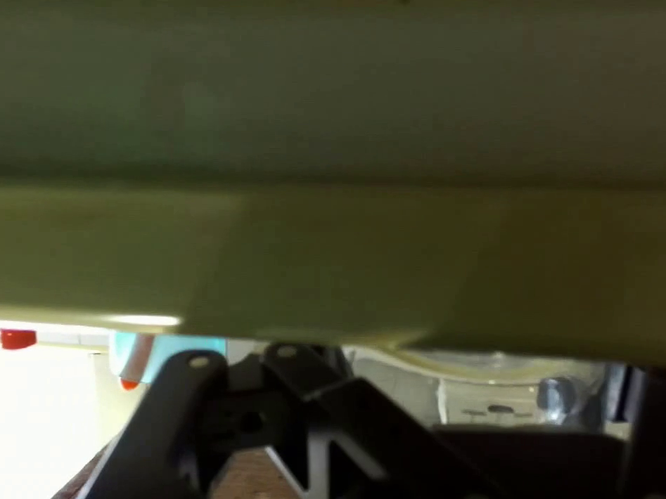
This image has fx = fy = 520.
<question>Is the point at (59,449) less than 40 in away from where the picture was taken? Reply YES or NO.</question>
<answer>YES.</answer>
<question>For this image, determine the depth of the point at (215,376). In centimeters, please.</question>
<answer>Depth: 10.9 cm.</answer>
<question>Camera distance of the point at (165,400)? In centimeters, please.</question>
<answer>10.1 cm.</answer>
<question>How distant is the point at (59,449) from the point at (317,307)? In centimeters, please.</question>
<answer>Just about 91.2 cm.</answer>
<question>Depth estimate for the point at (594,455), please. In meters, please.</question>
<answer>0.088 m.</answer>
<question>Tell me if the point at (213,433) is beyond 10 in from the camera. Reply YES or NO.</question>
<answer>NO.</answer>
